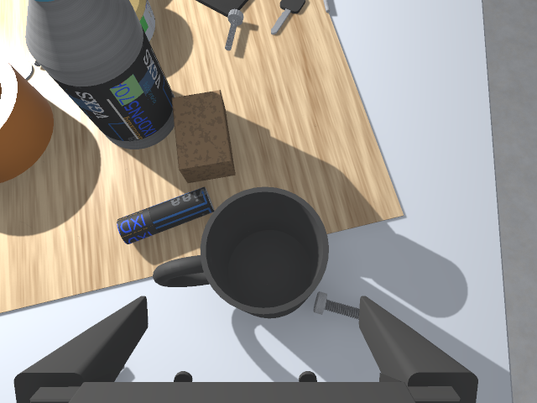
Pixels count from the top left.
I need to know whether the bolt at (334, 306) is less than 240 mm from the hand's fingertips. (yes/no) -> Yes
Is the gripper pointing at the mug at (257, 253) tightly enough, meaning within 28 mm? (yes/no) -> Yes
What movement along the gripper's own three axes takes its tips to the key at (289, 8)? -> Go 27 mm to the right, 195 mm up and 231 mm forward.
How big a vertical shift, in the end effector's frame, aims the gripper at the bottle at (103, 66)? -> Jog 117 mm up.
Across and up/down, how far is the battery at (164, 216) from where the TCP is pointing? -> Shift it 70 mm to the left and 17 mm up.
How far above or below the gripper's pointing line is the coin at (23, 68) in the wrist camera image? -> Target offset 137 mm up.
